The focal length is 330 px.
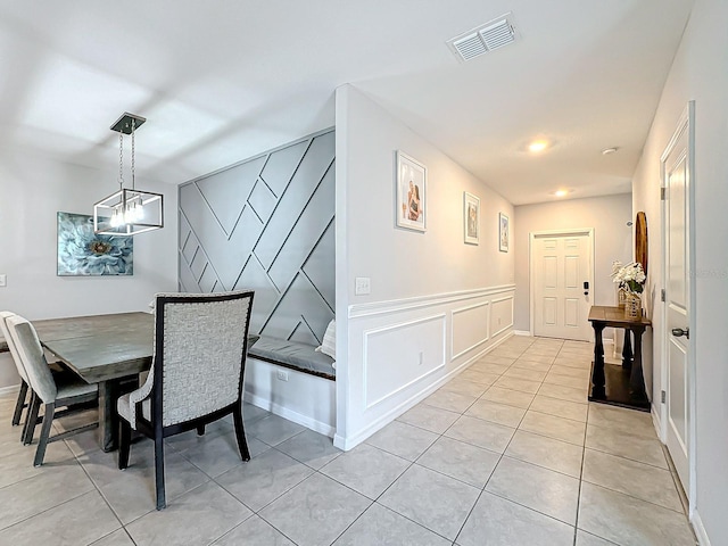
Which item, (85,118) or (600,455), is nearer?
(600,455)

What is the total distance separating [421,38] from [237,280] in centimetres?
305

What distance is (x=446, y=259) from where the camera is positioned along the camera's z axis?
358cm

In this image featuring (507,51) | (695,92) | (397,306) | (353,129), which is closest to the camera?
(695,92)

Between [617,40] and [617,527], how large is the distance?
2.49 m

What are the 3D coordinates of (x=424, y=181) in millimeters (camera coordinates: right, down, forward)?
(572, -861, 3139)

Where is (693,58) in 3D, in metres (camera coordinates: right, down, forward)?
(1.59, -1.03, 1.61)

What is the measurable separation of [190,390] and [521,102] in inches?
116

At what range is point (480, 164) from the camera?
390 cm

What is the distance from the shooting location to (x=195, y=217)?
14.6ft

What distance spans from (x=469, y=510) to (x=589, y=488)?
2.38 ft

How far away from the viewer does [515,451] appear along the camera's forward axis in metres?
2.22

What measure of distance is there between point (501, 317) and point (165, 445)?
4.70 meters

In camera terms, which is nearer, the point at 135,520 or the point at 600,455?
the point at 135,520

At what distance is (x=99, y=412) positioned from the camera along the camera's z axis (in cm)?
224

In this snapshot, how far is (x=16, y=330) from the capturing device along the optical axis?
198cm

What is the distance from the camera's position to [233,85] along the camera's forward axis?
7.55 feet

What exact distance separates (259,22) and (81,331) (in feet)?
8.59

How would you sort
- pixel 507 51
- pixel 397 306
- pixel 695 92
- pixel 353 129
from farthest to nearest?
pixel 397 306 → pixel 353 129 → pixel 507 51 → pixel 695 92

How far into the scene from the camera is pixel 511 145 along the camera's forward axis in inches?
130

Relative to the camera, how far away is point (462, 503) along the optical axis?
5.64 feet

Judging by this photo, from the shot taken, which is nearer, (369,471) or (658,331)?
(369,471)

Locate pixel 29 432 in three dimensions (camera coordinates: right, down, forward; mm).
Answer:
(-2286, 1091, 2277)
